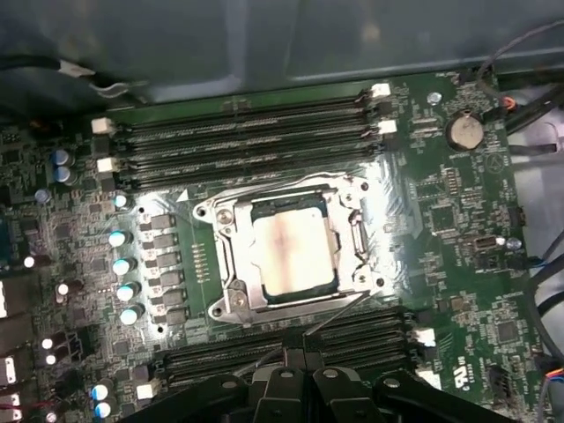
If I'm looking through this camera, how far away is the green motherboard seen at column 441, row 221?
about 21.1 centimetres
Tell which is farther away: the point at column 289, row 372 or the point at column 366, row 335.
the point at column 366, row 335
The point at column 18, row 34 — depth?
about 12.7 centimetres
